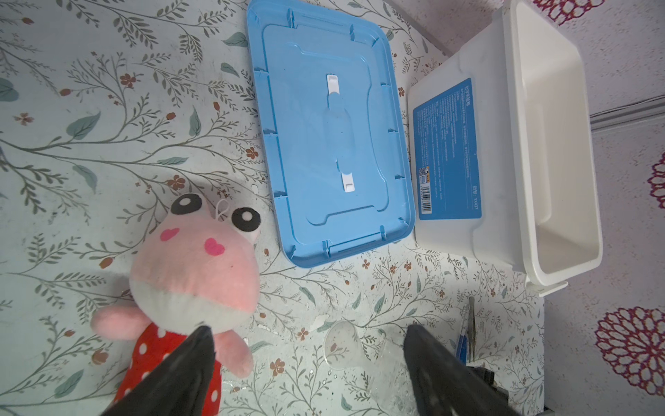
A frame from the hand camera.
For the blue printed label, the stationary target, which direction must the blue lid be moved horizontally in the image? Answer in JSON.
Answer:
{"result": "right"}
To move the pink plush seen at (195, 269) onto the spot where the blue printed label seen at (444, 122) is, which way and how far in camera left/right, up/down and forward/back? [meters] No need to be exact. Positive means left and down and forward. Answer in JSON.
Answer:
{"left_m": -0.29, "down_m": -0.17, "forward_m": 0.17}
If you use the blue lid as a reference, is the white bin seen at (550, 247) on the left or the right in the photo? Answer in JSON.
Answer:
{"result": "right"}
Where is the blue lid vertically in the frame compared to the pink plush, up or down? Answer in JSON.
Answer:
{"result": "up"}
